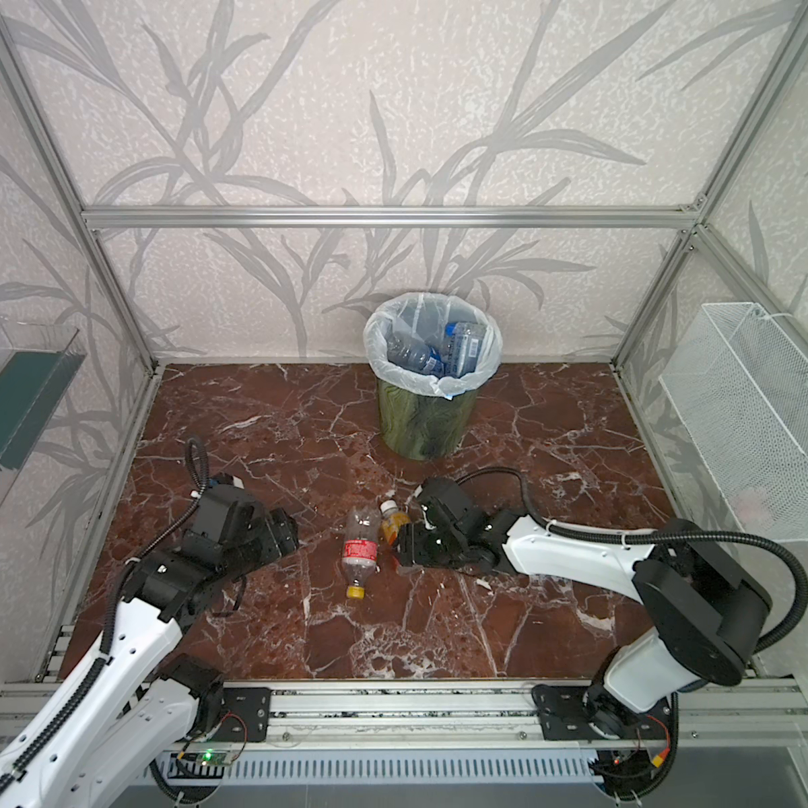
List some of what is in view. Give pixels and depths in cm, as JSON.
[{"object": "clear ribbed bottle blue cap", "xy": [466, 339], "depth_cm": 91.3}, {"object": "clear crumpled bottle white cap", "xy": [405, 348], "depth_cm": 97.8}, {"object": "white plastic bin liner", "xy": [431, 310], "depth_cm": 98.8}, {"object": "aluminium base rail", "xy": [255, 731], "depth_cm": 73.3}]
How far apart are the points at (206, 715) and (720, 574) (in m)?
0.63
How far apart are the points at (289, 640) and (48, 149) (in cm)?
92.9
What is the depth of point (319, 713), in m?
0.77
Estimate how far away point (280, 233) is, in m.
1.02
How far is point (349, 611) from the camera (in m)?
0.85
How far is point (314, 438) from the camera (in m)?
1.10
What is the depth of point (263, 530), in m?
0.70
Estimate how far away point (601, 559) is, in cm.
51.8
